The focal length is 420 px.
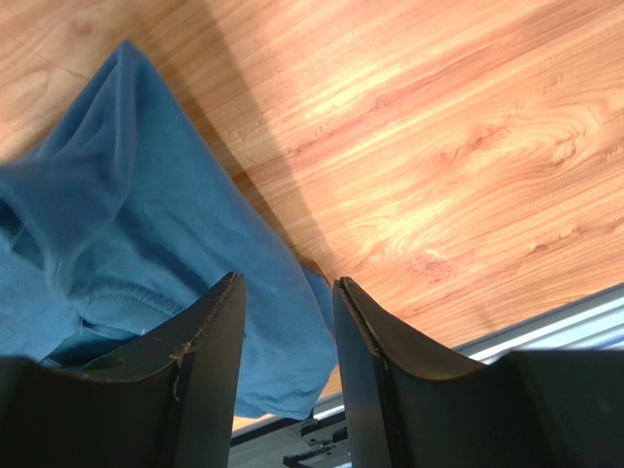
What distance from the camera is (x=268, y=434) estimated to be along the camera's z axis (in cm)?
45.5

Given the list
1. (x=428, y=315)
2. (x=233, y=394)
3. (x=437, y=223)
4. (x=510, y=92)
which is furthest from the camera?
(x=428, y=315)

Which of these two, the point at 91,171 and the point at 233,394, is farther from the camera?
the point at 91,171

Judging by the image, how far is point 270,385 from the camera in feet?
1.185

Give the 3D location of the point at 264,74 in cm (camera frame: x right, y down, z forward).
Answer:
(-2.5, -8.6, 22.3)

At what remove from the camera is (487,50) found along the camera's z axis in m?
0.233

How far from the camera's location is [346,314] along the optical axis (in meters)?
0.111

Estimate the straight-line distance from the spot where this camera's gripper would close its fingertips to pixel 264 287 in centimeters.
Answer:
14.5

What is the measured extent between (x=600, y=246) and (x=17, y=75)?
0.413m

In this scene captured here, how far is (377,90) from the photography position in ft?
0.780

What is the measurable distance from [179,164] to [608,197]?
299mm

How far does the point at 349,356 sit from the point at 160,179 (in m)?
0.179

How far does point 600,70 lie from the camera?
25.0cm

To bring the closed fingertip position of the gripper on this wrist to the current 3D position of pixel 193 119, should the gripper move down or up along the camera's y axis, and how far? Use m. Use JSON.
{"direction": "up", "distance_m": 0.081}

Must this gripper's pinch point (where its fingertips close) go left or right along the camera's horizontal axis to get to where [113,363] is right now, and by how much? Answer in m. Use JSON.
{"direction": "left", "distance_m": 0.026}

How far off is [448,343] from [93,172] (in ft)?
1.085

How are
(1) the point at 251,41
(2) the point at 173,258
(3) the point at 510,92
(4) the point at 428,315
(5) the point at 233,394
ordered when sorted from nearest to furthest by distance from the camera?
1. (5) the point at 233,394
2. (1) the point at 251,41
3. (3) the point at 510,92
4. (2) the point at 173,258
5. (4) the point at 428,315

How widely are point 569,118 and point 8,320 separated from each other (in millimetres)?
403

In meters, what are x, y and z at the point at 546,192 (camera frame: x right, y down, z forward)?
(0.164, -0.029, 0.301)

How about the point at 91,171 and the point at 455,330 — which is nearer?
the point at 91,171

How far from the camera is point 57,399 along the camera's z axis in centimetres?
3.8

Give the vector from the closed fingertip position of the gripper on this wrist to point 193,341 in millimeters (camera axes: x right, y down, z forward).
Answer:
(-15, 6, -64)

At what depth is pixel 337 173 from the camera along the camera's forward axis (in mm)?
267

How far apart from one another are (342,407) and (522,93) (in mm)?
338

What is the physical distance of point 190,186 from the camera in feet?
0.799

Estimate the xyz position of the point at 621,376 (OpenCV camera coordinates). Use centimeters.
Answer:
(2.4, 1.1, 3.4)

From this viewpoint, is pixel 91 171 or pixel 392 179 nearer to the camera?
pixel 91 171
